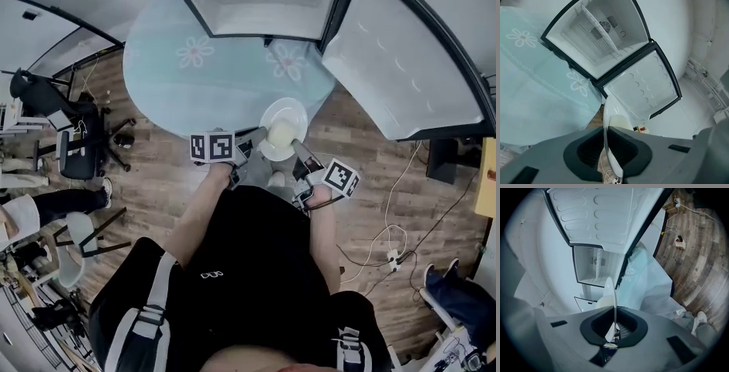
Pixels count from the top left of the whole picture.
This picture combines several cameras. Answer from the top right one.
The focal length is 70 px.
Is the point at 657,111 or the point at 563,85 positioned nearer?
the point at 563,85

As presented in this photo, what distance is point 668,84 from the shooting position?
37.6 centimetres

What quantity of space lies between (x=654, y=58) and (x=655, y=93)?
0.210 meters

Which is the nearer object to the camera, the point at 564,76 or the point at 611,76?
the point at 564,76

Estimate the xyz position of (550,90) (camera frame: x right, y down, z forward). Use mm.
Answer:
(-198, -5, 166)

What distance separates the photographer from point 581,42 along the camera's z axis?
39.5cm

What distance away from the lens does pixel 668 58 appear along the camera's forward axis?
3.590ft

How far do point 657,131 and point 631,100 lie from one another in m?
2.204

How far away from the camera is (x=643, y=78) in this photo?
386 millimetres

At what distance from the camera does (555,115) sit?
0.474 feet

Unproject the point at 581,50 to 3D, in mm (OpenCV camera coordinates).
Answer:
(-240, -311, 435)

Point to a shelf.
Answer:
(597, 27)

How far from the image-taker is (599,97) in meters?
0.429

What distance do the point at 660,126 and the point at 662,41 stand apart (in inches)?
86.81

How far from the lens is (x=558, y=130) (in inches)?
5.12

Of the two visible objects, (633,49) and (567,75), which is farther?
(633,49)

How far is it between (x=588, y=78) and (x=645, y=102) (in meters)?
0.388

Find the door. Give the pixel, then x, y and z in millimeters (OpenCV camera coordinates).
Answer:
[644,88], at (181, -19, 401)

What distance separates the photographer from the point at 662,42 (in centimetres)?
82.5
